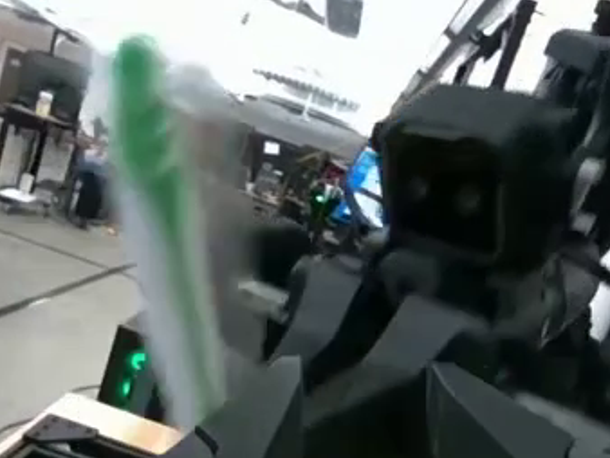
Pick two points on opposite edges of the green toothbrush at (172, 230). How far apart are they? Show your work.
Actual span ≈ 1.3 cm
Edges: (125, 238), (200, 226)
Span in pixels = sqrt((200 - 125)^2 + (238 - 226)^2) = 76 px
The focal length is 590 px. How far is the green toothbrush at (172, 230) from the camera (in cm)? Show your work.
Distance from the camera = focal length * actual span / span in pixels = 590 * 1.3 / 76 = 10.1 cm
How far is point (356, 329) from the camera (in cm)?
18.4
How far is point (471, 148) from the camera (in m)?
0.170
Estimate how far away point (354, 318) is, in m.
0.183
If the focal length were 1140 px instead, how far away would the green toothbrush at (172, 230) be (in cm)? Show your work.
Distance from the camera = focal length * actual span / span in pixels = 1140 * 1.3 / 76 = 19.5 cm
